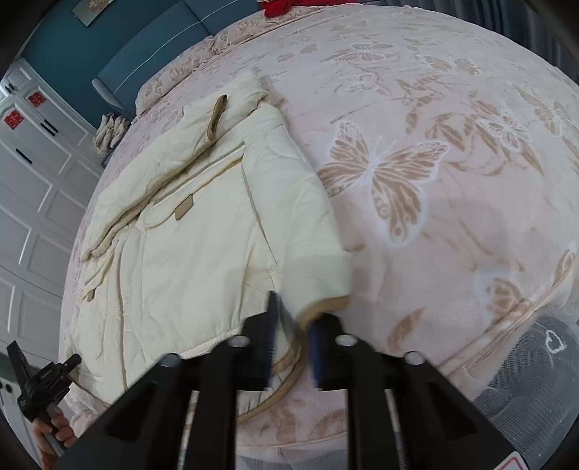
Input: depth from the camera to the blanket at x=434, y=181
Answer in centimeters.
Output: Its depth is about 13.5 centimeters.
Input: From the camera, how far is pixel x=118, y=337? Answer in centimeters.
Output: Close to 18.6 centimeters.
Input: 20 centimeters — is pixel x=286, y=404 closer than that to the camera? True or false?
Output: True.
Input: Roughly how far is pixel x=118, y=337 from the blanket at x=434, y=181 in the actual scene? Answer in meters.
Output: roughly 0.345 meters
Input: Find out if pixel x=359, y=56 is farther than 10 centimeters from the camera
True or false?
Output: True.
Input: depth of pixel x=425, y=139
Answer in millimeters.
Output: I'd estimate 153 millimeters.
